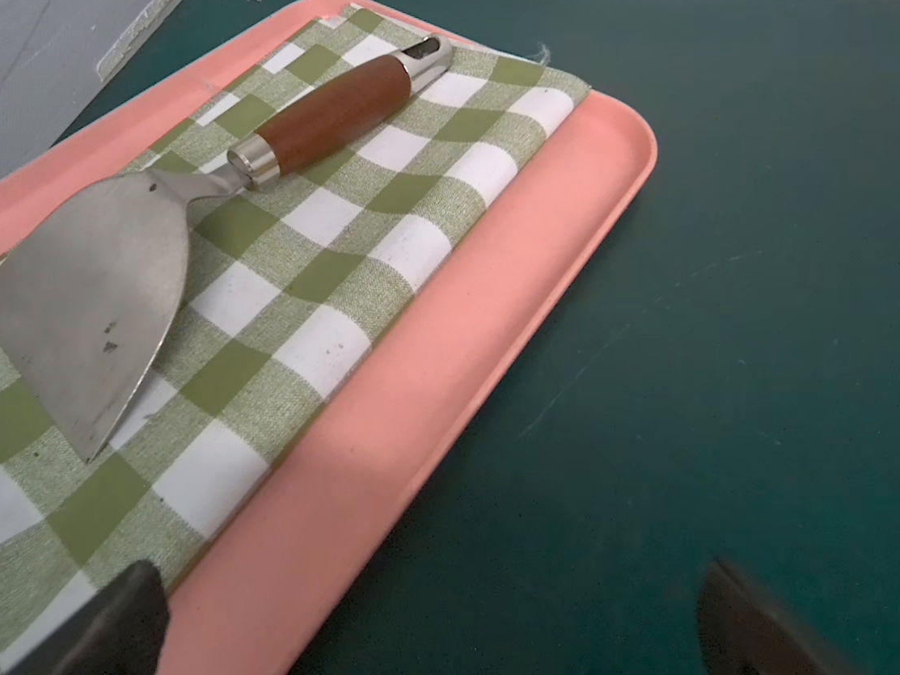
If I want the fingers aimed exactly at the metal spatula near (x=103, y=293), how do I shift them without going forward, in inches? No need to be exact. Left by 4 inches, up by 0 inches.
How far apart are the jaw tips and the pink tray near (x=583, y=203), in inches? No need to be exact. About 6 inches.
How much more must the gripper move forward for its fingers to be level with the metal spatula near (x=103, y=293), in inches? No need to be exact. About 4 inches.
